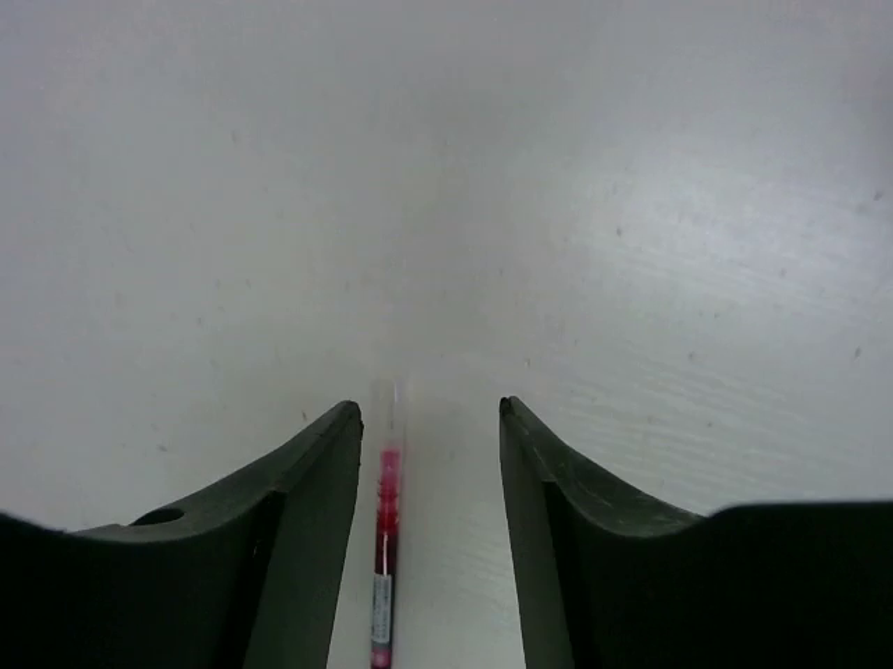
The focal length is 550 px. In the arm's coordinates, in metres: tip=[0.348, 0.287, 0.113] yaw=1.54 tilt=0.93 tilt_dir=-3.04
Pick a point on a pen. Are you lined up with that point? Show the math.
Pen: at (395, 421)
Spot straight below the gripper: (471, 394)
Offset right in the image ≈ -0.032 m
Offset up in the image ≈ -0.011 m
Image right, in the arm's axes = (cos(yaw), sin(yaw)) = (cos(1.54), sin(1.54)) = (0.031, 1.000)
Image up, in the arm's axes = (-sin(yaw), cos(yaw)) = (-1.000, 0.031)
Move = offset right × image right + offset up × image up = -0.032 × (0.031, 1.000) + (-0.011) × (-1.000, 0.031) = (0.010, -0.032) m
New position = tip + move = (0.348, 0.287) + (0.010, -0.032) = (0.358, 0.255) m
Length of the move = √(0.010² + (-0.032)²) = 0.034 m
Lined up (within 0.02 m)? 0.034 ≥ 0.02, so no
